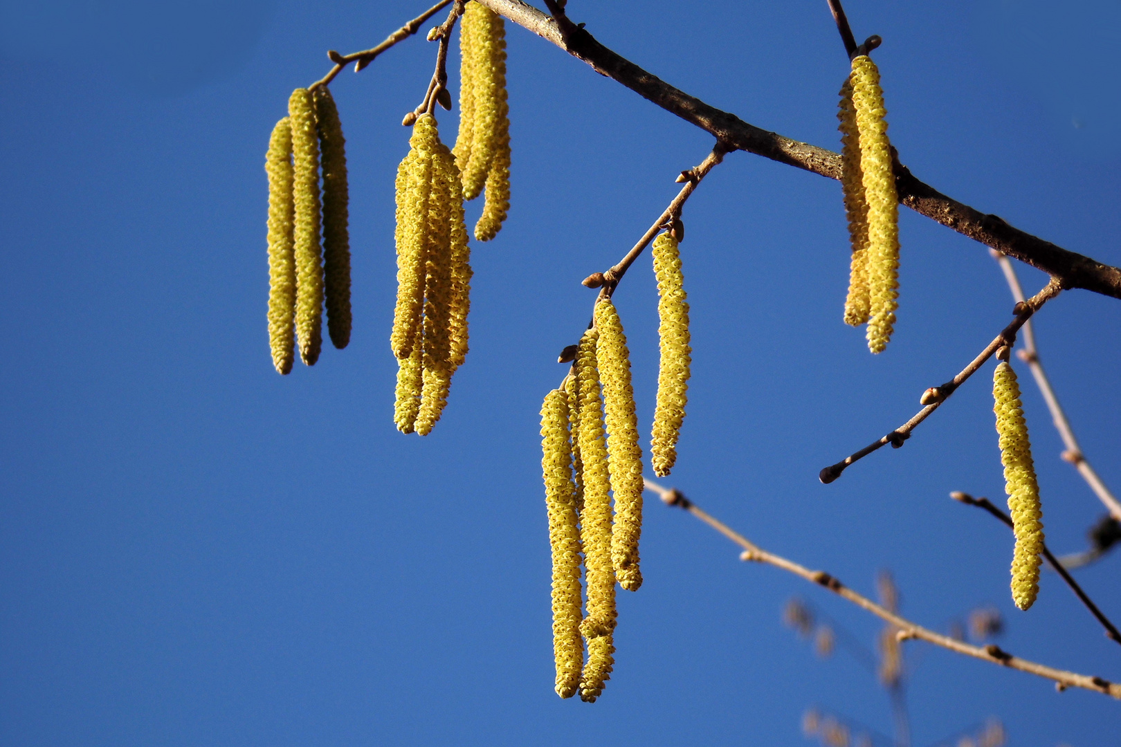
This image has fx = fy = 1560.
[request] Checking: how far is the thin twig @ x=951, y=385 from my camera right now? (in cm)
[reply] Around 30.8 cm
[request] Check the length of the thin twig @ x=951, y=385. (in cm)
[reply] Around 6.0 cm
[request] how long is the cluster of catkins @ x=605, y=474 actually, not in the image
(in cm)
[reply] Around 9.1 cm
